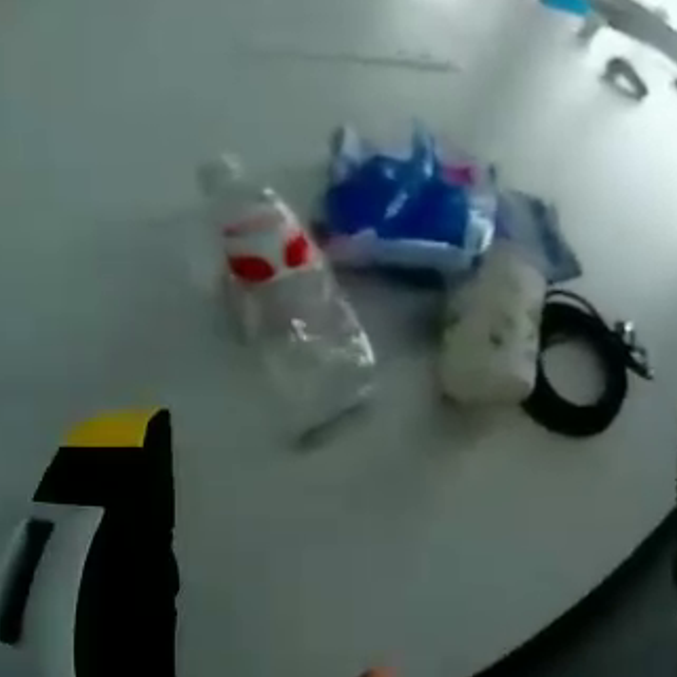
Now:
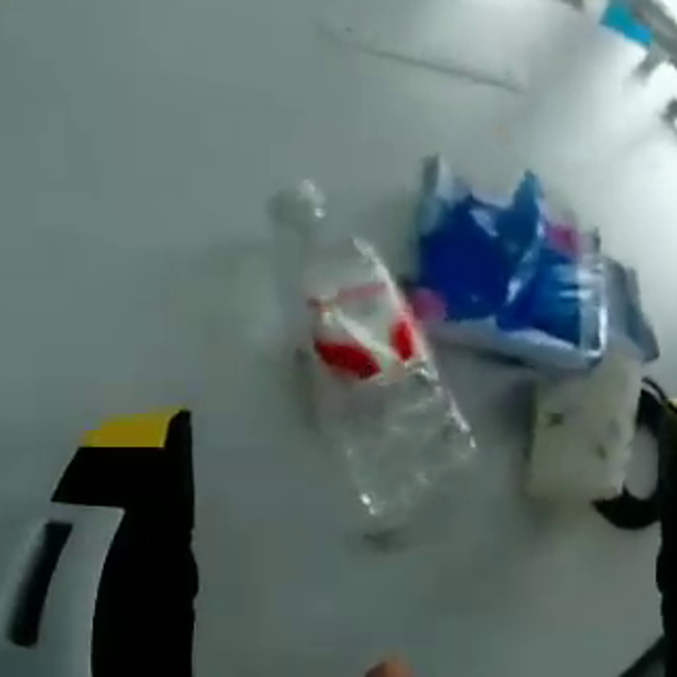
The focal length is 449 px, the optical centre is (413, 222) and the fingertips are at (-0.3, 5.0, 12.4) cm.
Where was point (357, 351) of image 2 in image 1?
[260, 262]
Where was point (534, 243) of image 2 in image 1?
[421, 174]
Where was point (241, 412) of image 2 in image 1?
[183, 340]
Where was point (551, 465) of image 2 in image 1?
[458, 361]
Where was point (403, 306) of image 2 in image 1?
[301, 230]
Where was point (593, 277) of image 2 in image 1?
[487, 201]
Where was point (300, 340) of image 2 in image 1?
[223, 270]
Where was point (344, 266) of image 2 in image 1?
[249, 203]
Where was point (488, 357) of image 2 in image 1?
[395, 277]
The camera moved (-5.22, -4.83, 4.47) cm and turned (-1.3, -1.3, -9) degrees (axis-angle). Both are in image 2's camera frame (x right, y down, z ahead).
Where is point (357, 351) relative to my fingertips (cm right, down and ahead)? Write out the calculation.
Same point in image 1: (260, 262)
Lens distortion: small
Without the rotation = (260, 262) rotated by (1.3, 1.3, 9) degrees = (268, 228)
Disparity in y = 228 - 351 = -123 px
Pixels from centre = 228 - 222 = 6 px
Depth = (focal length × move down - pixels from centre × move ahead) / disparity = (449 × (-4.83) - 6 × 4.47) / (-123) = (-2168.67 - 26.82) / (-123) = -2195.49 / (-123) = 17.8 cm
Right of the camera ≈ -2.3 cm
Down from the camera ≈ 5.3 cm
Offset = (right, down, depth) - fingertips = (-2.3, 5.3, 17.8) - (-0.3, 5.0, 12.4) = (-2.0, 0.3, 5.4) cm
Would the fingertips close on that exact spot? no
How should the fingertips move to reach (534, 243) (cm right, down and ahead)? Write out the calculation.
Same point in image 1: (421, 174)
Lens distortion: small
Without the rotation = (421, 174) rotated by (1.3, 1.3, 9) degrees = (439, 166)
Disparity in x = 439 - 534 = -95 px
Pixels from centre = 439 - 413 = 26 px
Depth = (focal length × move right - pixels from centre × move ahead) / disparity = (449 × (-5.22) - 26 × 4.47) / (-95) = (-2343.78 - 116.22) / (-95) = -2460 / (-95) = 25.9 cm
Right of the camera ≈ 7.2 cm
Down from the camera ≈ 1.2 cm
Offset = (right, down, depth) - fingertips = (7.2, 1.2, 25.9) - (-0.3, 5.0, 12.4) = (7.5, -3.8, 13.5) cm
Would the fingertips close on that exact spot? no
